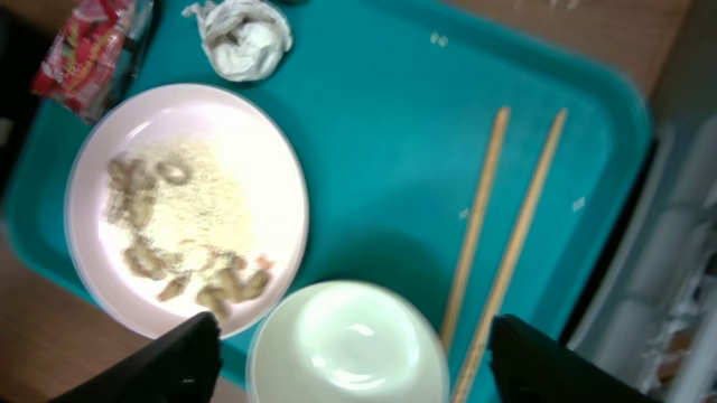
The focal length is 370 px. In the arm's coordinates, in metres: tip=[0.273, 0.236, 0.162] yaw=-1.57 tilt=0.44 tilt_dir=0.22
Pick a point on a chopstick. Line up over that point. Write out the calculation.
Chopstick: pixel (472, 363)
Where the gripper would land: (380, 249)
Offset right in the picture ≈ 0.064 m
Offset up in the picture ≈ -0.077 m
Picture right, in the arm's axes = (cos(yaw), sin(yaw)) = (cos(-1.57), sin(-1.57)) = (0.001, -1.000)
Picture up, in the arm's axes = (-sin(yaw), cos(yaw)) = (1.000, 0.001)
Move = offset right × picture right + offset up × picture up = 0.064 × (0.001, -1.000) + (-0.077) × (1.000, 0.001) = (-0.077, -0.064) m
New position = tip + move = (0.273, 0.236) + (-0.077, -0.064) = (0.196, 0.172) m
Length of the move = √((-0.077)² + (-0.064)²) = 0.100 m
Lined up before moving (within 0.02 m)? 0.100 ≥ 0.02, so no
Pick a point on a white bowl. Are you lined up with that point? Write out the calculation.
White bowl: pixel (347, 348)
Where the gripper would land: (380, 249)
Offset right in the picture ≈ -0.023 m
Offset up in the picture ≈ -0.072 m
Picture right, in the arm's axes = (cos(yaw), sin(yaw)) = (cos(-1.57), sin(-1.57)) = (0.001, -1.000)
Picture up, in the arm's axes = (-sin(yaw), cos(yaw)) = (1.000, 0.001)
Move = offset right × picture right + offset up × picture up = -0.023 × (0.001, -1.000) + (-0.072) × (1.000, 0.001) = (-0.072, 0.023) m
New position = tip + move = (0.273, 0.236) + (-0.072, 0.023) = (0.201, 0.259) m
Length of the move = √((-0.072)² + 0.023²) = 0.076 m
Lined up (within 0.02 m)? 0.076 ≥ 0.02, so no
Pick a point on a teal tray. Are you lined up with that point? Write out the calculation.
Teal tray: pixel (382, 100)
Where the gripper would land: (380, 249)
Offset right in the picture ≈ 0.001 m
Offset up in the picture ≈ 0.107 m
Picture right, in the arm's axes = (cos(yaw), sin(yaw)) = (cos(-1.57), sin(-1.57)) = (0.001, -1.000)
Picture up, in the arm's axes = (-sin(yaw), cos(yaw)) = (1.000, 0.001)
Move = offset right × picture right + offset up × picture up = 0.001 × (0.001, -1.000) + 0.107 × (1.000, 0.001) = (0.107, -0.001) m
New position = tip + move = (0.273, 0.236) + (0.107, -0.001) = (0.380, 0.235) m
Length of the move = √(0.107² + (-0.001)²) = 0.107 m
Lined up (within 0.02 m)? 0.107 ≥ 0.02, so no
